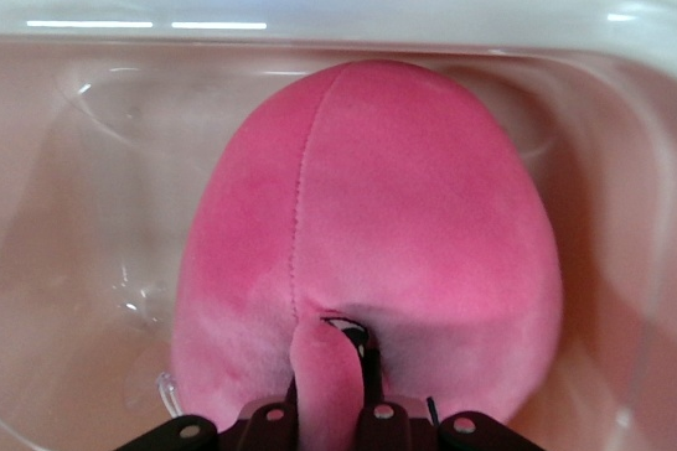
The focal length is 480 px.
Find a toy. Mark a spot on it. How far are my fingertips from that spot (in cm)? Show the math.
Where the fingertips would meet: pixel (341, 374), depth ≈ 16.4 cm
Toy: pixel (324, 395), depth ≈ 11.3 cm
Ahead = object depth - fingertip depth = 11.3 - 16.4 = -5.1 cm
Right of the fingertips ≈ -0.1 cm
Down from the fingertips ≈ -1.4 cm
Total distance = sqrt(ahead^2 + right^2 + down^2) = sqrt((-5.1)^2 + (-0.1)^2 + (-1.4)^2) = 5.3 cm
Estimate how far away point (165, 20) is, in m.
0.106
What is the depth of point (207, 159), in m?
0.264
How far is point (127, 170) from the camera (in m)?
0.275
